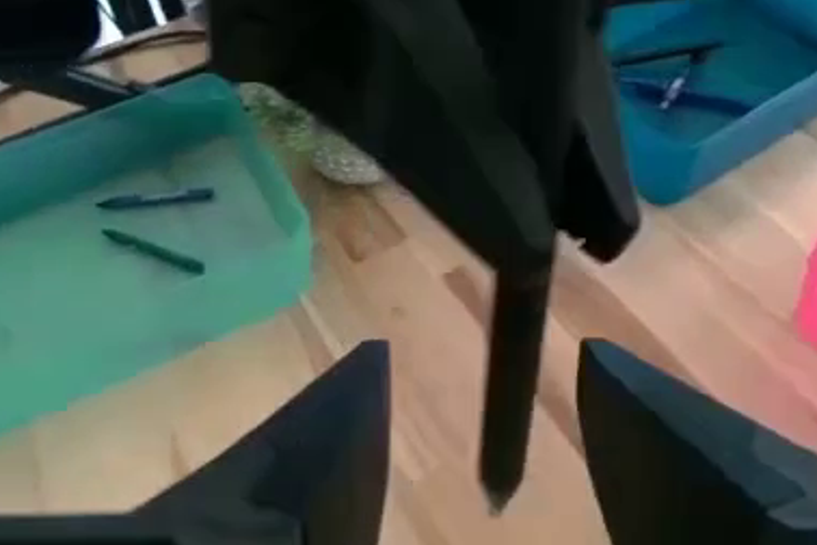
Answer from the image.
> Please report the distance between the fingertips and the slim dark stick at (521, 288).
Around 13 mm.
